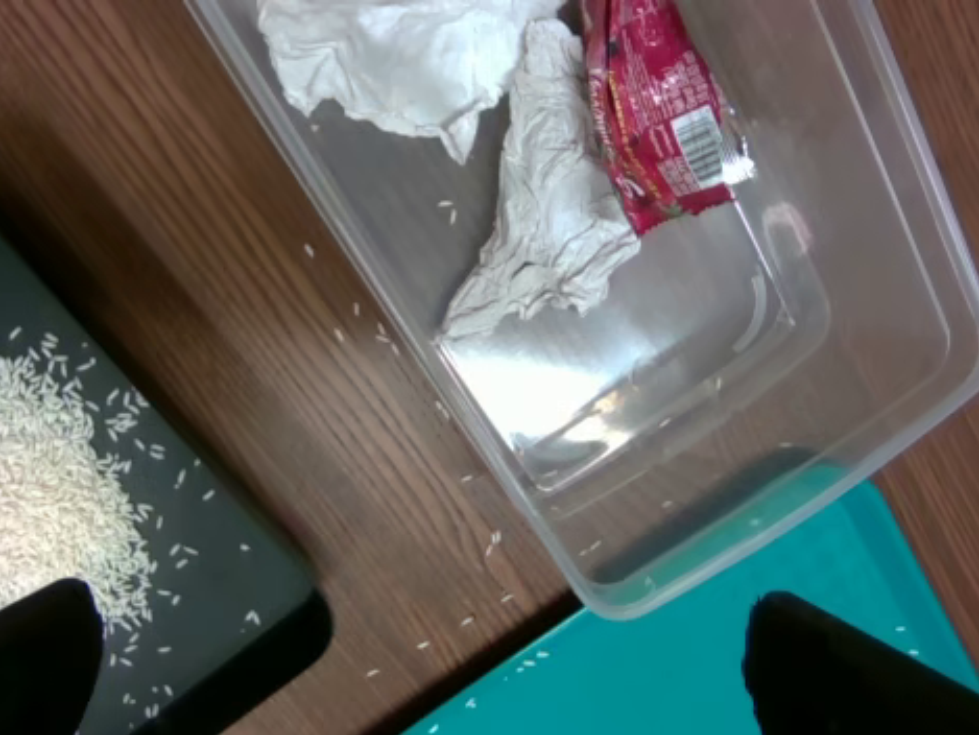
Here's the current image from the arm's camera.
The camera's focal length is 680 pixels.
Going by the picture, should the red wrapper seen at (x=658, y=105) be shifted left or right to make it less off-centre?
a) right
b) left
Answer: b
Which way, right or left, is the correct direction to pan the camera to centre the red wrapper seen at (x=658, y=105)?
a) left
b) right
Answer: b
